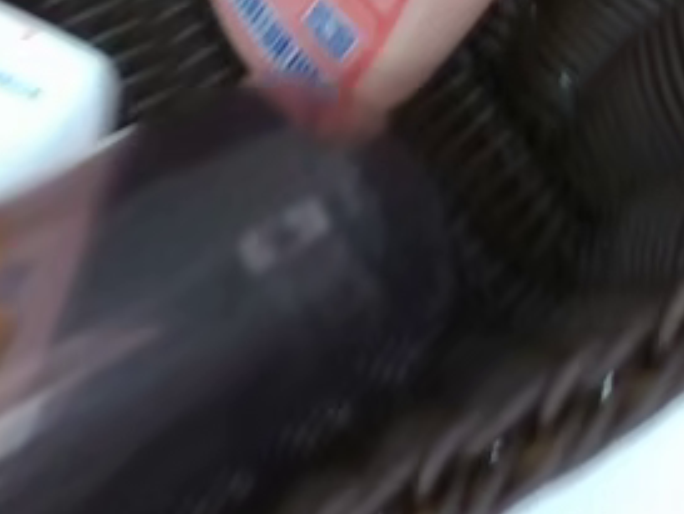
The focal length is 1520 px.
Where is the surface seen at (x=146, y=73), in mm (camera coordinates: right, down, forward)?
(-41, -38, 317)

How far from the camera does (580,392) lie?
0.222 metres

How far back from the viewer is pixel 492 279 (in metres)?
0.314

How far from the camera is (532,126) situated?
31.5 cm

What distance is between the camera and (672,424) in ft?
1.056

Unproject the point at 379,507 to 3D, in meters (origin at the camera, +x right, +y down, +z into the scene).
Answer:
(0.005, 0.035, 0.216)

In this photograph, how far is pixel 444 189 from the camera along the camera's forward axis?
0.316 metres

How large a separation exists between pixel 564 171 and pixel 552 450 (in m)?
0.107

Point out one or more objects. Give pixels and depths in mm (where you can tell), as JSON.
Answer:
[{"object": "dark basket", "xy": [399, 500], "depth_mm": 216}, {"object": "mauve cup", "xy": [196, 307]}]

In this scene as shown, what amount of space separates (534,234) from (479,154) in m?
0.021

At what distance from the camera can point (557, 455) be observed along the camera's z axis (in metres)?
0.216

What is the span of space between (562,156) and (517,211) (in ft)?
0.055

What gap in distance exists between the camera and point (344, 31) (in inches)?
10.41

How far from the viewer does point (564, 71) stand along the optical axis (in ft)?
0.970
